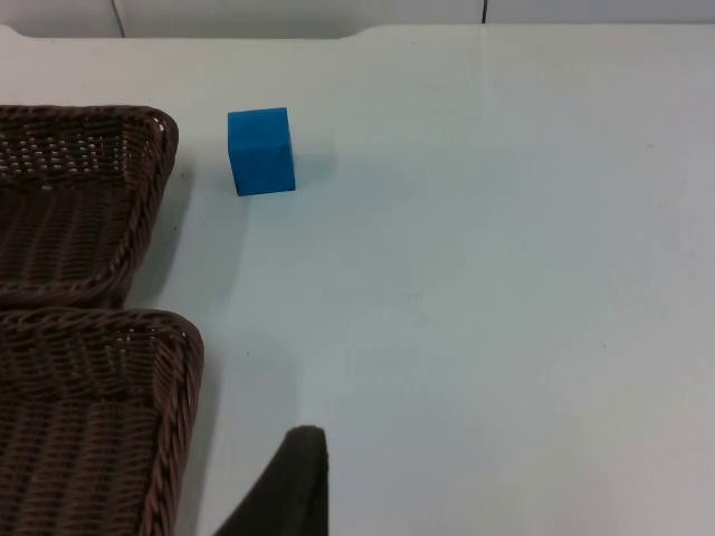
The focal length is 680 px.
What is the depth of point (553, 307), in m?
0.483
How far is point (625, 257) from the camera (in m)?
0.511
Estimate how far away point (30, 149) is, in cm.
55.4
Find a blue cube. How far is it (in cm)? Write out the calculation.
Pixel: (259, 134)
Edge pixels: (255, 109), (264, 193)
Apparent size = sqrt((264 - 255)^2 + (193 - 109)^2) = 84 px
True size ≈ 6.8 cm
Depth = focal length * true size / apparent size = 680 * 6.8 / 84 = 55.0 cm
